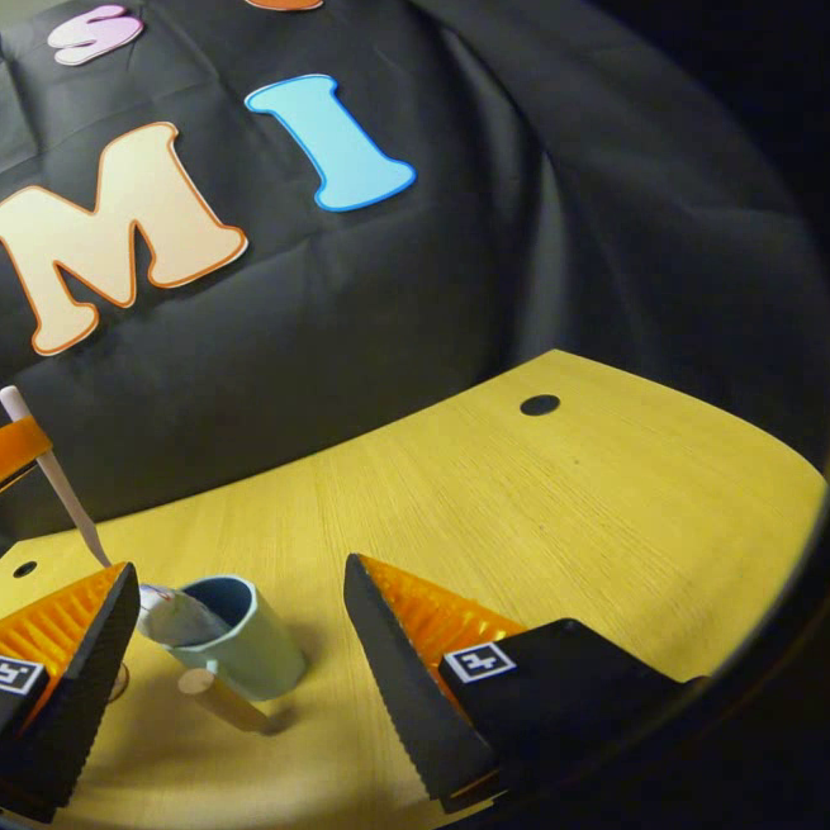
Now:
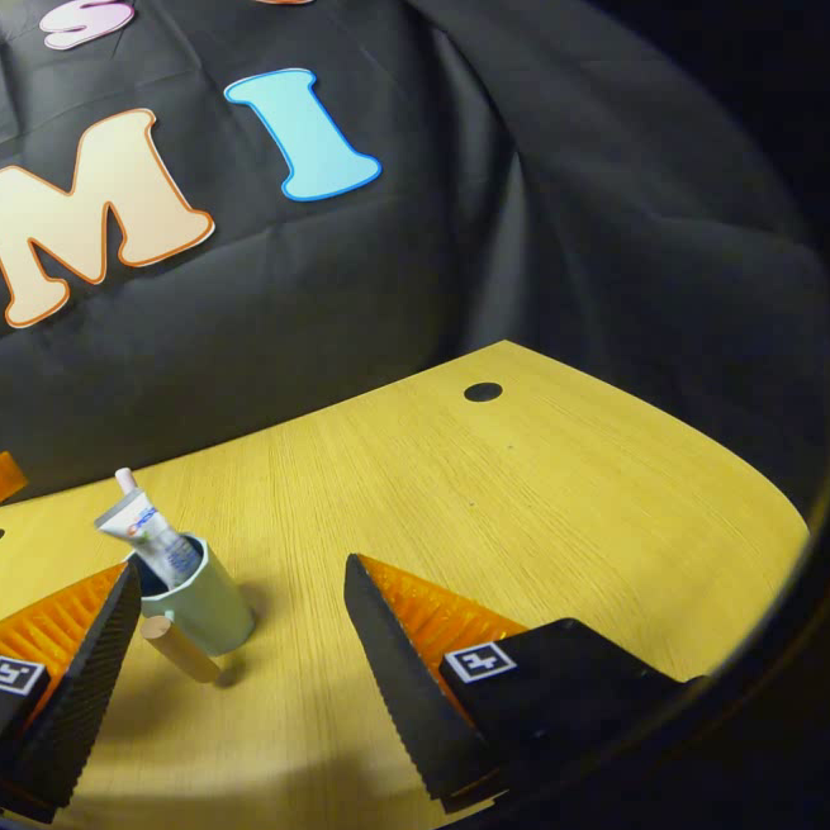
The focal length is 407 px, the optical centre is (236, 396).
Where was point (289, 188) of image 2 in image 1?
[322, 198]
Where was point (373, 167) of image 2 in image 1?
[406, 173]
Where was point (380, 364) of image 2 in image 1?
[429, 381]
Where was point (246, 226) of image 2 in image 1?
[280, 240]
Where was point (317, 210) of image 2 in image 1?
[353, 221]
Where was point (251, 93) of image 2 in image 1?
[273, 101]
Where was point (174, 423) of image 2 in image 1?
[214, 452]
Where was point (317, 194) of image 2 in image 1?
[351, 204]
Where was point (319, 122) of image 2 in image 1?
[346, 128]
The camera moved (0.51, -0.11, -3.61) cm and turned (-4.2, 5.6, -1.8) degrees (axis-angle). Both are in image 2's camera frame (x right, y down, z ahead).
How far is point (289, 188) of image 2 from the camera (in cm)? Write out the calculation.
In image 1: (322, 198)
Lens distortion: too large to triangulate
Depth ≈ 51.5 cm
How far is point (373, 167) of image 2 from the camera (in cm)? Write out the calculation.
In image 1: (406, 173)
Lens distortion: too large to triangulate
Depth ≈ 50.4 cm
